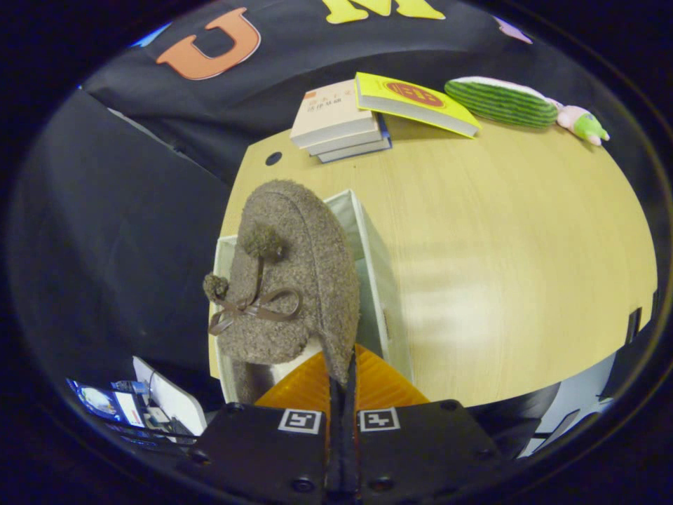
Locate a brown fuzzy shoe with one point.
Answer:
(298, 280)

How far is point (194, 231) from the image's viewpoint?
2.664 feet

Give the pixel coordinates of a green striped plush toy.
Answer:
(515, 105)

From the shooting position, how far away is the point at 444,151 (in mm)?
403

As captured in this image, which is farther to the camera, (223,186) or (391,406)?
(223,186)

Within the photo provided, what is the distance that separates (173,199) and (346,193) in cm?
83.2

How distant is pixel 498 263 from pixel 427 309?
0.144 metres

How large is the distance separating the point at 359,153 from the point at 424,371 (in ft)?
1.646

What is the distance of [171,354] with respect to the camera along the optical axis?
0.654 m

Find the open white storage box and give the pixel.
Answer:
(375, 280)

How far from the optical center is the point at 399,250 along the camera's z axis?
371 millimetres

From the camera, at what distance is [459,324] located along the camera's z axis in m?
0.292

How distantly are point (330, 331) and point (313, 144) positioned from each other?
0.437 meters

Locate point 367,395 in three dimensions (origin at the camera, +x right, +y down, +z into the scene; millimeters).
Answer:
(14, 73, 83)

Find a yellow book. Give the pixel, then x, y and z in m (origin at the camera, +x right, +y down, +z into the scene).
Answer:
(417, 102), at (0.155, -0.340, 0.336)

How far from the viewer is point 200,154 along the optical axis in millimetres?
761

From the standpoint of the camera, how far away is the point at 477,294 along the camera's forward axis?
29.7 cm

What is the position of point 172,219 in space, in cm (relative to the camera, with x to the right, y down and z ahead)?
(-63.5, -15.2, 72.3)

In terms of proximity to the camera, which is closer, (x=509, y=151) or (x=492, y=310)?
(x=492, y=310)

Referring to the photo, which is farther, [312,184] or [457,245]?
[312,184]

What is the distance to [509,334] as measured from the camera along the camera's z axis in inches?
9.96

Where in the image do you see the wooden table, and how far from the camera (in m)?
(501, 266), 0.294 m
